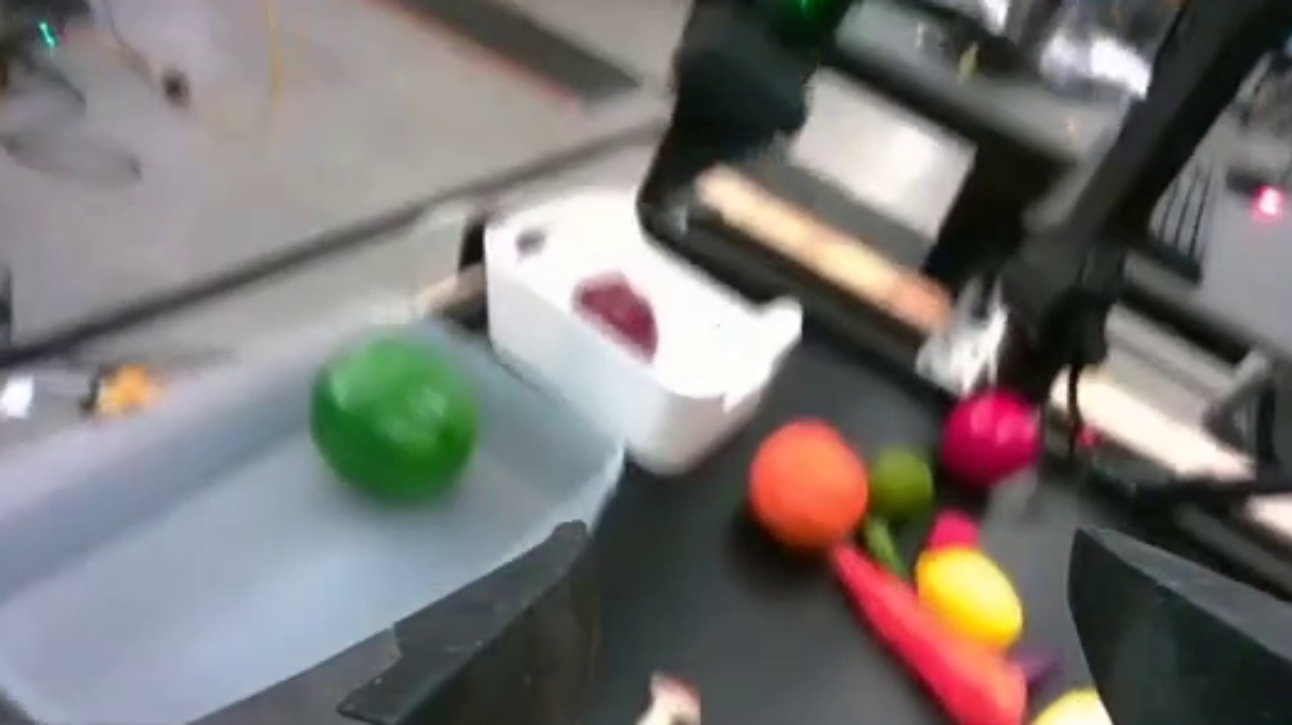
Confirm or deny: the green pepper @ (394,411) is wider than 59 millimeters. Yes.
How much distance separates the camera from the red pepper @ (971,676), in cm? 45.4 centimeters.
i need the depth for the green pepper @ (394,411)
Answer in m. 0.418 meters.
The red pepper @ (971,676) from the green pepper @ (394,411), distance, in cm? 34.7 centimeters.
